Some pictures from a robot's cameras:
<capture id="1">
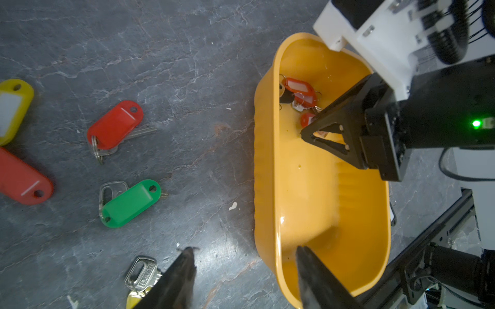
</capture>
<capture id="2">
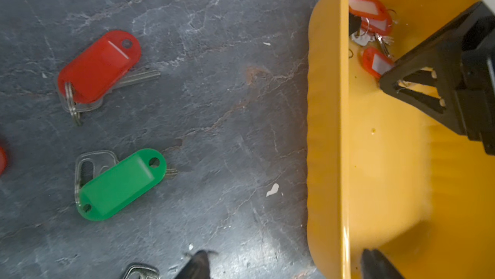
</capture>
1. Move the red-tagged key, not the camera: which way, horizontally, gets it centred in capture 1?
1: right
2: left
1
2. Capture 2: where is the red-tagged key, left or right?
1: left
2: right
1
